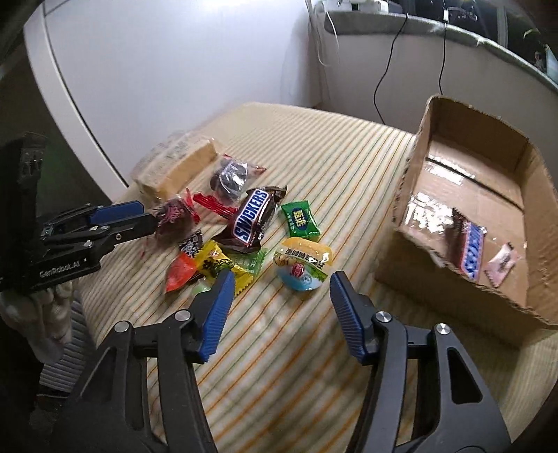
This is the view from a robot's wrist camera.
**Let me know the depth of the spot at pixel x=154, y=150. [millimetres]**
254 mm

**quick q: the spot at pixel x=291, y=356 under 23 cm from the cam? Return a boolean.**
True

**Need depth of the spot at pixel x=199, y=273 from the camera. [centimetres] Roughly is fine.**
16 cm

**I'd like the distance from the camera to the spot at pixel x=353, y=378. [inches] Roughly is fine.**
4 in

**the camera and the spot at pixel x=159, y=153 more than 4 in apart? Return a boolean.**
True

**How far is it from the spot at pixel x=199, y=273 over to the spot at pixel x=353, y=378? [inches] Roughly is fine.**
5 in

